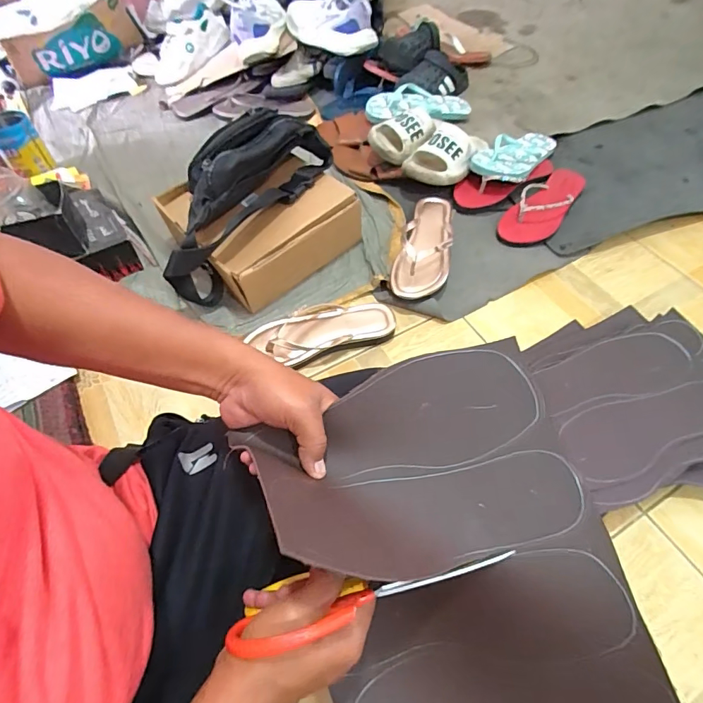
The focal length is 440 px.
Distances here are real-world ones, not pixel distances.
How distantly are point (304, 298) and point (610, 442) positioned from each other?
50.9 cm

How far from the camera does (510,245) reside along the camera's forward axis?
81.6cm

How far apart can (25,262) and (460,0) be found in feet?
5.62

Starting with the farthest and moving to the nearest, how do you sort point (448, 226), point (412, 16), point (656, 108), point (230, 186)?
point (412, 16) → point (656, 108) → point (448, 226) → point (230, 186)

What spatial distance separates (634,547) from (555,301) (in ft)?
1.29

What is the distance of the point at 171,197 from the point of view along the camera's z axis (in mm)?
794

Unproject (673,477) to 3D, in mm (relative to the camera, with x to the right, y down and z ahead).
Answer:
(397, 155, 517)

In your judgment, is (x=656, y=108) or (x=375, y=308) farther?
(x=656, y=108)

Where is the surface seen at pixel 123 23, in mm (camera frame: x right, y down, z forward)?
(-620, -894, 1233)

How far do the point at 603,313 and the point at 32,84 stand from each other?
1.51 meters

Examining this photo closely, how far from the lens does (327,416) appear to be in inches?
14.05

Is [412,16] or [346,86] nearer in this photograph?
[346,86]

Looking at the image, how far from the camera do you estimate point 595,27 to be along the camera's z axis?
1.25 meters

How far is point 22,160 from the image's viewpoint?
93.0cm

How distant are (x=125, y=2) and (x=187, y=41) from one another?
0.661 feet

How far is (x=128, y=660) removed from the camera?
27.5 centimetres

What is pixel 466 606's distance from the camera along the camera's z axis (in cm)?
34.7

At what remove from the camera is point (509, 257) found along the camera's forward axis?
0.80 m

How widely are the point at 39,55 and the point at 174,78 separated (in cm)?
31.2

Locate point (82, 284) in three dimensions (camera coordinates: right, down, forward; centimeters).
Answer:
(-20.6, -5.1, 34.5)

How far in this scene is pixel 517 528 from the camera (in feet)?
1.06

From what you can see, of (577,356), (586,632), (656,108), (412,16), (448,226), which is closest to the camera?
(586,632)
